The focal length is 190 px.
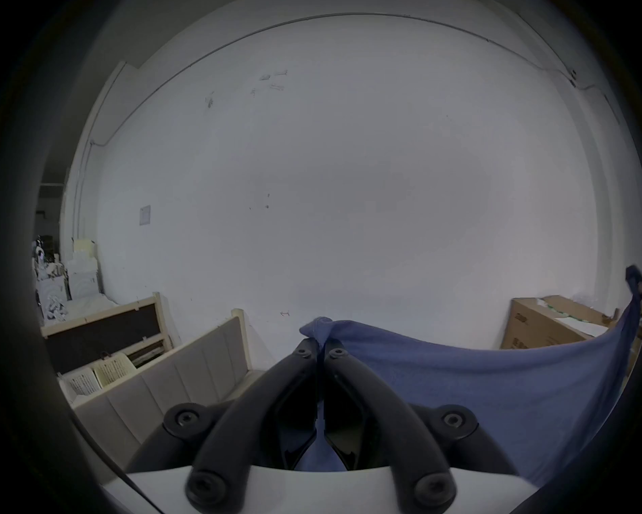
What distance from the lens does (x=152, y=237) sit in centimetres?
116.7

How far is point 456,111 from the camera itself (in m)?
0.64

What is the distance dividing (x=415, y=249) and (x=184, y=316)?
4.984 feet

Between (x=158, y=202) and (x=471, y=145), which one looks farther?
(x=158, y=202)

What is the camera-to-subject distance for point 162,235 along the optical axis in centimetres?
112.9

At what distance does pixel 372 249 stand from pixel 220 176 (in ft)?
3.09

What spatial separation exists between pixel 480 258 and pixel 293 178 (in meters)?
0.98

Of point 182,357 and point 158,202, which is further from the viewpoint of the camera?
point 158,202

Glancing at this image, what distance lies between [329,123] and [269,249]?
707 mm

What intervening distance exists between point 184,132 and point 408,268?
1786mm

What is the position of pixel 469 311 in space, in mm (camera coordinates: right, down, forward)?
(727, 268, 735)

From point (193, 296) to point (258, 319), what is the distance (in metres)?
0.52

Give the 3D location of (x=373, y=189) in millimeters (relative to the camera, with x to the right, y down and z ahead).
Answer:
(231, -299, 798)

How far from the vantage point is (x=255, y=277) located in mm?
962

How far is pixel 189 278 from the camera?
42.40 inches

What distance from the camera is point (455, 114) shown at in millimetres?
644

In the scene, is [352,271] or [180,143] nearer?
[352,271]

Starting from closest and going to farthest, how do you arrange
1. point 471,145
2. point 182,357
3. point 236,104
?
point 182,357, point 471,145, point 236,104

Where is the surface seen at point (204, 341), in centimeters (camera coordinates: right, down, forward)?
(-50.6, 36.7, 68.1)

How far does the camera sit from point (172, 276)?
44.17 inches

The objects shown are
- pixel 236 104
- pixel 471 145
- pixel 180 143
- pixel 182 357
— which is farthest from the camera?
pixel 180 143

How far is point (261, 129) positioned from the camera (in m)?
0.89

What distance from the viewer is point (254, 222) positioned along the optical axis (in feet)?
3.09
